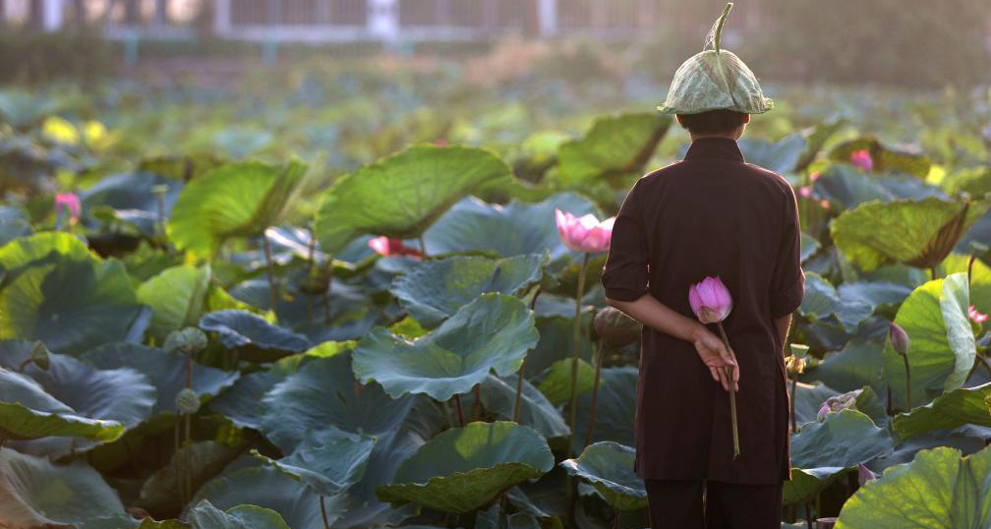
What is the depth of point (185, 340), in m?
14.08
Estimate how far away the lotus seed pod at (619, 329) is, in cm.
1374.0
